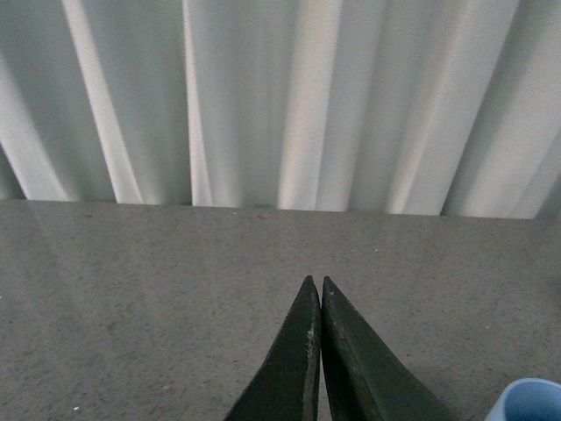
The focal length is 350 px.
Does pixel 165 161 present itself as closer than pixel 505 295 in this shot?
No

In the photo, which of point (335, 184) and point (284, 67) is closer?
point (284, 67)

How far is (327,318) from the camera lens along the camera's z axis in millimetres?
82

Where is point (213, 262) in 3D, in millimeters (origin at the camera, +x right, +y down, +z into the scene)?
(-94, 66, 495)

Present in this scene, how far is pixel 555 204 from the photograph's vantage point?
1.998 feet

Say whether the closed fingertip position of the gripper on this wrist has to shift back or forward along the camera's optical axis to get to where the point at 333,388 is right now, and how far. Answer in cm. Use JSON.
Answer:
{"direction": "back", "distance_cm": 2.2}

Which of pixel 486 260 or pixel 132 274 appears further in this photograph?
pixel 486 260

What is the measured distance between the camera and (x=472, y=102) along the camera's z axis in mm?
486

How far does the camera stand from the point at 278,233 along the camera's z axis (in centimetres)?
55.7

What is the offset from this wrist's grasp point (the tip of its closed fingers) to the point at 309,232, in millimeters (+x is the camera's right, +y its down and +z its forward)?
(39, 6, 461)

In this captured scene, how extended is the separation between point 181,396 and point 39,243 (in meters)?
0.346

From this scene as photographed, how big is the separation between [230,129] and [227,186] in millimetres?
101

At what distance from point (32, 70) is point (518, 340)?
0.722 meters

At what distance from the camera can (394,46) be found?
466 mm

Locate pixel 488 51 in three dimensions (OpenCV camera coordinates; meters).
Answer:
(0.268, -0.211, 0.445)

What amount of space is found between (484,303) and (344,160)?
0.279 metres

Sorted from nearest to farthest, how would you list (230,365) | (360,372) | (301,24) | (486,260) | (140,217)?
(360,372) < (230,365) < (301,24) < (486,260) < (140,217)

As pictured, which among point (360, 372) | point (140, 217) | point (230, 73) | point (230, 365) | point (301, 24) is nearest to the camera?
point (360, 372)

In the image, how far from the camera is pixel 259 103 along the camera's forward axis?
0.526 metres

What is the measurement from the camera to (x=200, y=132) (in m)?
0.511

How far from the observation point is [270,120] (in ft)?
1.785

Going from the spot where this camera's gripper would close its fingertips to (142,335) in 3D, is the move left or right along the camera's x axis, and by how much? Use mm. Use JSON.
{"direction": "left", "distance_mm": 164}

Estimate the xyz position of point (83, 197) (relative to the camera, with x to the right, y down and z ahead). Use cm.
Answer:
(-35.3, -3.2, 62.4)

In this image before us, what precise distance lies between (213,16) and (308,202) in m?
0.312

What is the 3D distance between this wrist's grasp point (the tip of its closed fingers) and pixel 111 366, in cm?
34.3

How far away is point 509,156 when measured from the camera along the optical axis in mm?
537

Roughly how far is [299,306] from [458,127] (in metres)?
0.519
